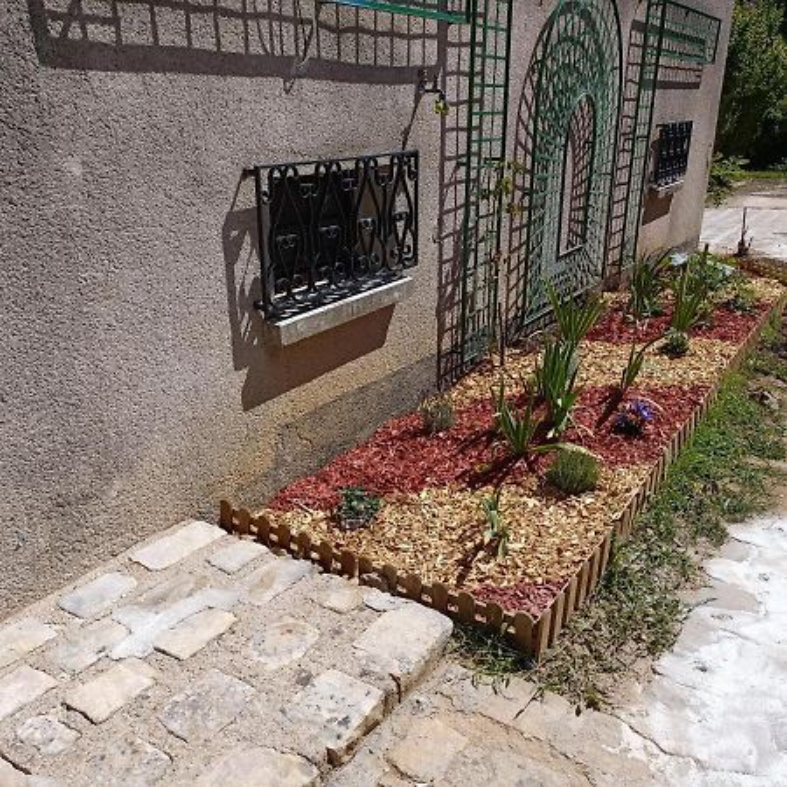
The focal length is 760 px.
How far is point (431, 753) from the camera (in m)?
2.418
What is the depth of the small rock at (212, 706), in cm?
235.7
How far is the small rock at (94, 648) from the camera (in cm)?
260.0
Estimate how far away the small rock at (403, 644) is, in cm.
273.4
